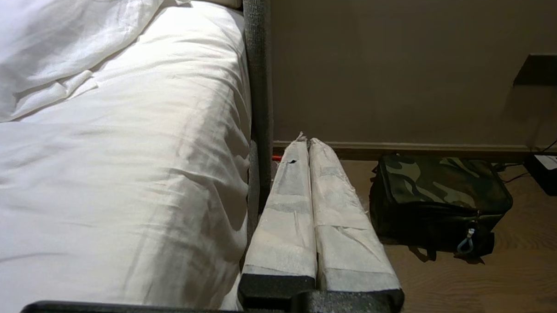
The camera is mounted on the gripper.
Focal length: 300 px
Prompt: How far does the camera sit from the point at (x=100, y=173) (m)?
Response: 0.250

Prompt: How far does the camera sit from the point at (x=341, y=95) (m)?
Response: 0.943

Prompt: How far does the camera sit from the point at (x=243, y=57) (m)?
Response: 0.569

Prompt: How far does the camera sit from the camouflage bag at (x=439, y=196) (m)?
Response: 0.746

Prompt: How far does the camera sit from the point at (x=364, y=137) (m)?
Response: 1.045

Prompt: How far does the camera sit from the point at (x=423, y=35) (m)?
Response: 0.811

